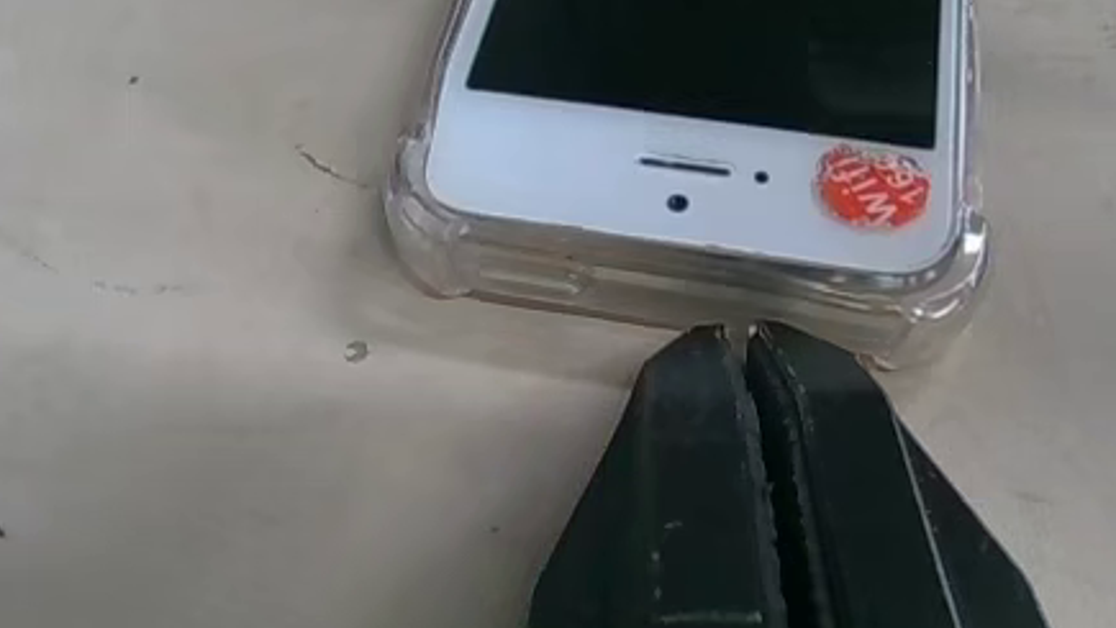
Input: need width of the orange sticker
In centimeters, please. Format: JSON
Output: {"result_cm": 1.1}
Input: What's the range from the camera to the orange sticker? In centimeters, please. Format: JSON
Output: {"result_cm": 10.0}
